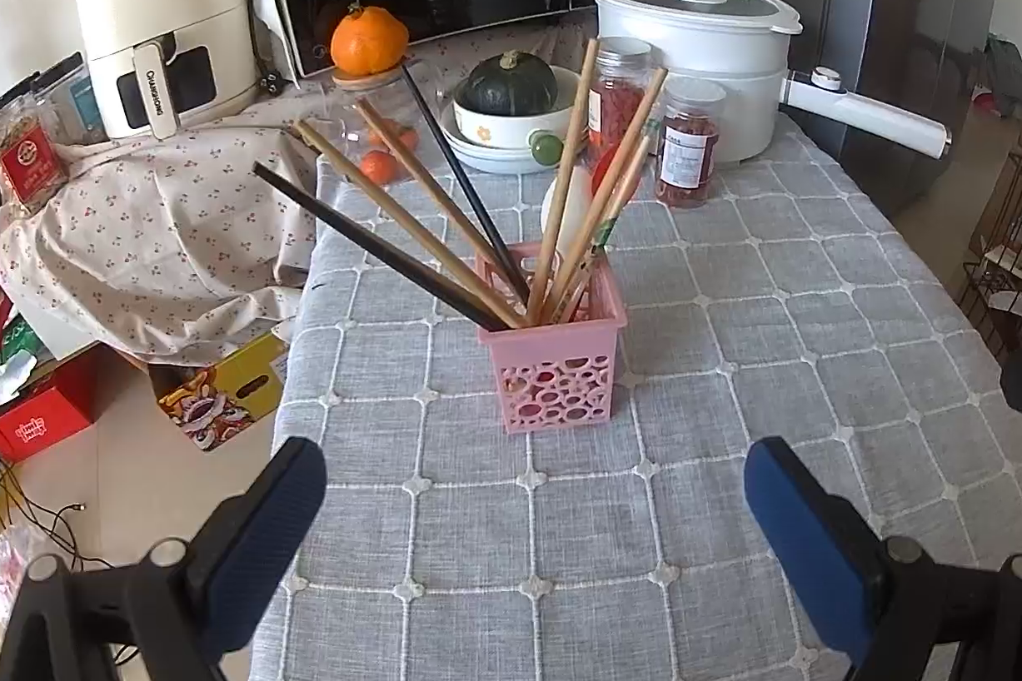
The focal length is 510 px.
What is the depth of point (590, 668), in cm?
21.3
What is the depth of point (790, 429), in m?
0.306
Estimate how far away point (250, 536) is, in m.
0.072
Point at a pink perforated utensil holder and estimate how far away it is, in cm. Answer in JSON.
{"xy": [553, 371], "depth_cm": 28.3}
